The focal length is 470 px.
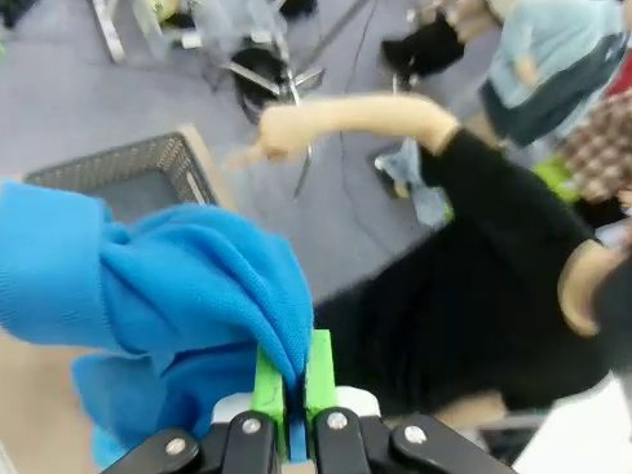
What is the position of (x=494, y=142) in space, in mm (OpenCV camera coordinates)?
(820, -440, 2040)

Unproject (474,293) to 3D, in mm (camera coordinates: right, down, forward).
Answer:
(274, 96, 776)

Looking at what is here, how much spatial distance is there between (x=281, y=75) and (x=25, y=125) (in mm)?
1302

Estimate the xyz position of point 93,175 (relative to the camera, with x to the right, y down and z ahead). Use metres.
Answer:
(-0.384, -0.111, 0.751)

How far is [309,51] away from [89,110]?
135.3 centimetres

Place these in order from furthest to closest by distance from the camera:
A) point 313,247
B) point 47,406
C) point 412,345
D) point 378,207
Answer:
point 378,207 > point 313,247 > point 412,345 > point 47,406

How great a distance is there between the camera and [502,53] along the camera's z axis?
67.78 inches

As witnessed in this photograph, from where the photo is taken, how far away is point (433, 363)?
2.775ft

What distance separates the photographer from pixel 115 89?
1845 mm

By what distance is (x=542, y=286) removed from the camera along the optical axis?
675mm

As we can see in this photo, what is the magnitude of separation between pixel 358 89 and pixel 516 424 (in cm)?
203.2

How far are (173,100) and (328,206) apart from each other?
0.88 metres

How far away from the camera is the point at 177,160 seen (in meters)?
0.82

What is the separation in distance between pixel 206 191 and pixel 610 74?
1.68 meters

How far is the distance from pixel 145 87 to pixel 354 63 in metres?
1.37

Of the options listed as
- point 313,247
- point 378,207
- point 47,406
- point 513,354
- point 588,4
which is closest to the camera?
point 47,406

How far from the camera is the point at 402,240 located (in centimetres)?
244.7

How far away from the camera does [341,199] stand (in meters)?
2.31

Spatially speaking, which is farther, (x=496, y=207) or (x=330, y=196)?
(x=330, y=196)

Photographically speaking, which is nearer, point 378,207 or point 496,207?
point 496,207

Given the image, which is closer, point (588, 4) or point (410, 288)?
point (410, 288)

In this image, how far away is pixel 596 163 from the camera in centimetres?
185.1

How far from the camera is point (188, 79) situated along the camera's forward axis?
2.07m
